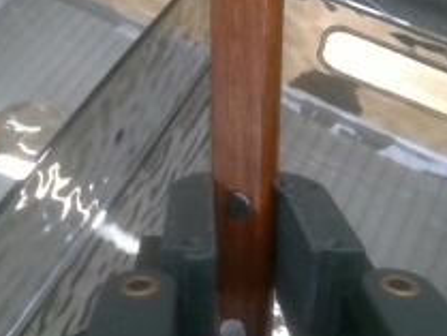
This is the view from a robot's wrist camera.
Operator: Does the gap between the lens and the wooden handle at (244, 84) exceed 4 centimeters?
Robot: Yes
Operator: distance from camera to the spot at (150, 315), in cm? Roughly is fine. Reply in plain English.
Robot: Roughly 6 centimeters.
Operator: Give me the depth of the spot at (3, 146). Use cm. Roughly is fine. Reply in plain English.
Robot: I'd say 27 centimeters.
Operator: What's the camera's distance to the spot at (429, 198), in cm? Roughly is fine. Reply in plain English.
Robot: I'd say 26 centimeters.
